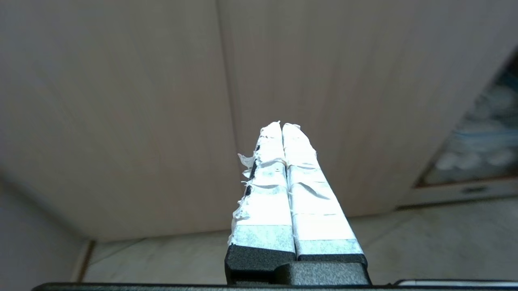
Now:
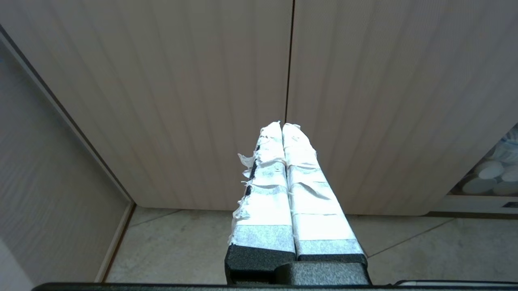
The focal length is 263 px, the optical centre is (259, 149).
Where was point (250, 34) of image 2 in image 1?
[183, 54]
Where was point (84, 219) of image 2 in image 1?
[29, 269]
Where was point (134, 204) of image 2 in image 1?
[93, 241]
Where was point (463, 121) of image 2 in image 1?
[416, 121]
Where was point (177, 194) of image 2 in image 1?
[138, 223]
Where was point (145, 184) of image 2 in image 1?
[100, 218]
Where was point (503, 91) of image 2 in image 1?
[447, 89]
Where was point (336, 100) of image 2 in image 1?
[287, 113]
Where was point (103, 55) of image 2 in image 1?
[16, 90]
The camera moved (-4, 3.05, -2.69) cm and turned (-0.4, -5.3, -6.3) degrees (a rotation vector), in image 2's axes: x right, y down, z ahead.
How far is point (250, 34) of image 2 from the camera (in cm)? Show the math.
In image 1: (183, 54)
Lens distortion: small
Corrected for the turn = (183, 54) rotated by (0.4, 5.3, 6.3) degrees = (219, 48)
Shift in x = 219 - 250 = -31 px
Pixels from centre = 219 - 259 = -40 px
Depth = (focal length × move right - pixels from centre × move ahead) / shift = (263 × (-4) - (-40) × (-2.69)) / (-31) = (-1052 - 107.6) / (-31) = -1159.6 / (-31) = 37.4 cm
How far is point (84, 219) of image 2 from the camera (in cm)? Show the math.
In image 1: (29, 269)
Lens distortion: small
Corrected for the turn = (29, 269) rotated by (0.4, 5.3, 6.3) degrees = (59, 235)
Shift in x = 59 - 84 = -25 px
Pixels from centre = 59 - 259 = -200 px
Depth = (focal length × move right - pixels from centre × move ahead) / shift = (263 × (-4) - (-200) × (-2.69)) / (-25) = (-1052 - 538) / (-25) = -1590 / (-25) = 63.6 cm
